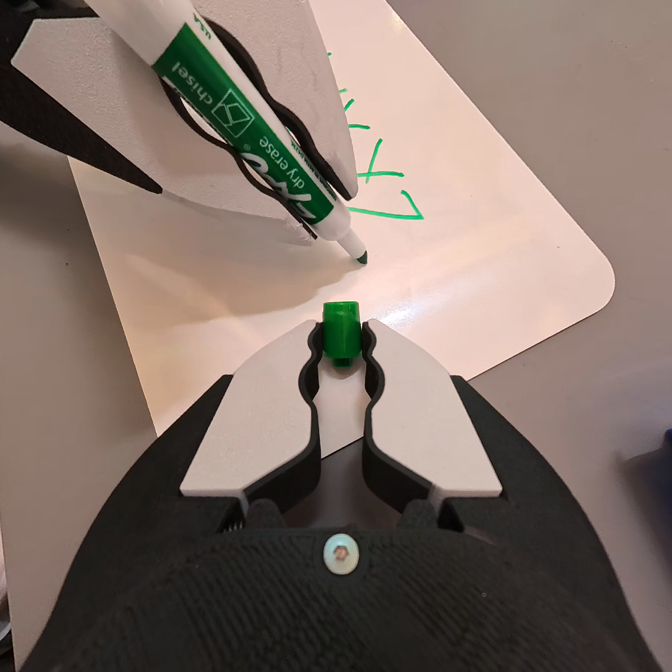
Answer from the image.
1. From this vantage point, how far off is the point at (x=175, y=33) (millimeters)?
75 millimeters.
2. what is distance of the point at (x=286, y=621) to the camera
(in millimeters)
42 millimeters.
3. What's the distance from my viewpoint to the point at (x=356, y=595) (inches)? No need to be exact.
2 inches.
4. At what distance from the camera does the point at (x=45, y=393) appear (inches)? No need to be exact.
6 inches.
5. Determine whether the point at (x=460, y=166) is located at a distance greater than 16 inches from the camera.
Nope.
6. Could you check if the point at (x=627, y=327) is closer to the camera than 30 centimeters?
Yep.
